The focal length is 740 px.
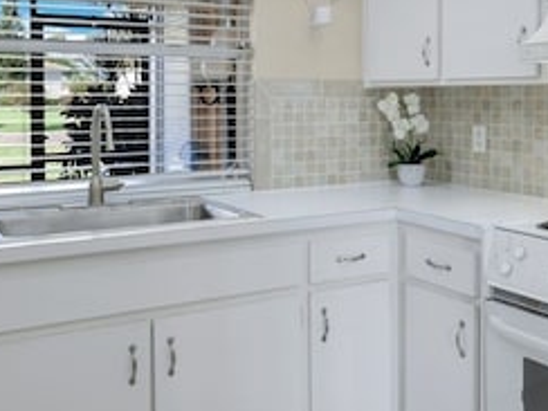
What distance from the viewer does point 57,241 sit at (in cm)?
217

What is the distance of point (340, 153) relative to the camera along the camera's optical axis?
3.37 m

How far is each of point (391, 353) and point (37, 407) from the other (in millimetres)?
1288

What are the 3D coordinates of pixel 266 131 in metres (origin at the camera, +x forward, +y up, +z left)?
(3.18, 0.33, 0.03)

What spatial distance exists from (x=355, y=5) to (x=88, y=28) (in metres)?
1.25

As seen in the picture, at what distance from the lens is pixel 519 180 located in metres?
3.04

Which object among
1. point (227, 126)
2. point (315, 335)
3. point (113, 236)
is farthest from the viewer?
point (227, 126)

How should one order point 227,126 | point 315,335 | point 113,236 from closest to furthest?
point 113,236 → point 315,335 → point 227,126

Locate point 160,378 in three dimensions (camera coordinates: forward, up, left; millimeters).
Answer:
(2405, -529, 352)

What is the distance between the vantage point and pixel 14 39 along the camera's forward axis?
2640 mm

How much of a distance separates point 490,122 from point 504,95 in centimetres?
14

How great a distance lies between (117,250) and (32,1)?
41.5 inches

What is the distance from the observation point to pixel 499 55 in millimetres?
2655

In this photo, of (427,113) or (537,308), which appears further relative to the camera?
(427,113)

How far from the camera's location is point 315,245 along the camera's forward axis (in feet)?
8.68

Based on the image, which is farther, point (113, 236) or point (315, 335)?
point (315, 335)

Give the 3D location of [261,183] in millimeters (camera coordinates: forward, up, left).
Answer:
(3191, 105, 51)

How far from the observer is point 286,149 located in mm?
3230

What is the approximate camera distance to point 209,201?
2900mm

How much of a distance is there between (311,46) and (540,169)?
1.10 metres

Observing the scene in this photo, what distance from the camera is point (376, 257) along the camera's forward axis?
278cm

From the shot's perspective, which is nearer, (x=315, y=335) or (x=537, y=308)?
(x=537, y=308)

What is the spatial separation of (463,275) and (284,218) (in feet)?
2.08
